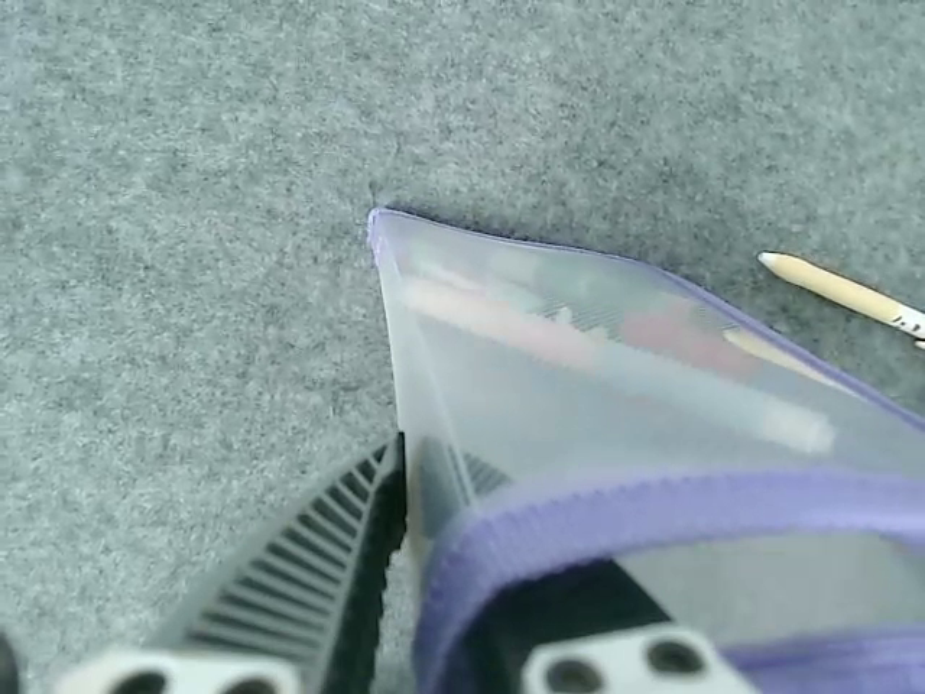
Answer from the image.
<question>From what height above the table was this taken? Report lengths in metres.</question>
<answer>0.279</answer>
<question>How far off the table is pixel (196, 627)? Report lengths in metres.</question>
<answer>0.191</answer>
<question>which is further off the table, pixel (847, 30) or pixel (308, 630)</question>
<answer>pixel (308, 630)</answer>
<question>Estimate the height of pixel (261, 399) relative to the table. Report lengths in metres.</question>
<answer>0.000</answer>
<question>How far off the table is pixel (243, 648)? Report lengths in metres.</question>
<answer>0.194</answer>
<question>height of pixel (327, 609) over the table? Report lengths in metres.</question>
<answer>0.188</answer>
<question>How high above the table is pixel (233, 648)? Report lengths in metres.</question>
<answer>0.194</answer>
